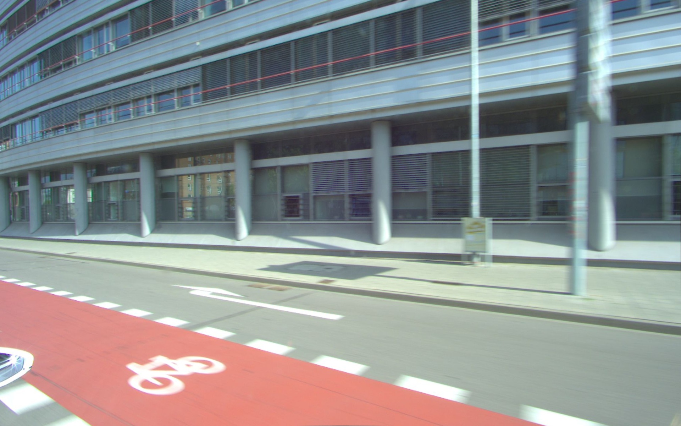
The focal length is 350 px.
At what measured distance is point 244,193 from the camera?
1410 cm

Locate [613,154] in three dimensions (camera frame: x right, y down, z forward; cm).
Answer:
(693, -160, 885)

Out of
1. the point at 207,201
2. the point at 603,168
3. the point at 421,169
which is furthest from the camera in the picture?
the point at 207,201

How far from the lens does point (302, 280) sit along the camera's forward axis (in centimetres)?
817

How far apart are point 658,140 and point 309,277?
9775 mm

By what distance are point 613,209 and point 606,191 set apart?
20.4 inches

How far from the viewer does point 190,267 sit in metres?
10.5

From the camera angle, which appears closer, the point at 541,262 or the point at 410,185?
the point at 541,262

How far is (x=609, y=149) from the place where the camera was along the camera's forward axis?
8823 mm

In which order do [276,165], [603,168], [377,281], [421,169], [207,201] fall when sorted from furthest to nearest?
[207,201] > [276,165] > [421,169] > [603,168] > [377,281]

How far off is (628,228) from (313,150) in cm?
1003

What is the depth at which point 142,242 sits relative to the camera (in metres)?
16.7

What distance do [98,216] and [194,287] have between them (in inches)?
636

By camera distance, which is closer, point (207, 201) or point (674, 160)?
point (674, 160)

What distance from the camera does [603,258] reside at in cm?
878

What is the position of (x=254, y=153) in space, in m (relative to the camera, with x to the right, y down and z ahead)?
(-3.68, -2.67, 14.77)

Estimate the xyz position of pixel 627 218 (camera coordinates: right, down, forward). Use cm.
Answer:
(769, -2, 933)

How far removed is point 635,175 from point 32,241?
90.3ft

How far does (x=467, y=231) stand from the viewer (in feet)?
31.0

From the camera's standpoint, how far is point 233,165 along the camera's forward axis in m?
15.0

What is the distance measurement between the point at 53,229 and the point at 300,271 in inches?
812

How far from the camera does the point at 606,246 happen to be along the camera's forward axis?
8.86 m

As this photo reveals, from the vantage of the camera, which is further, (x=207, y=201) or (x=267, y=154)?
(x=207, y=201)
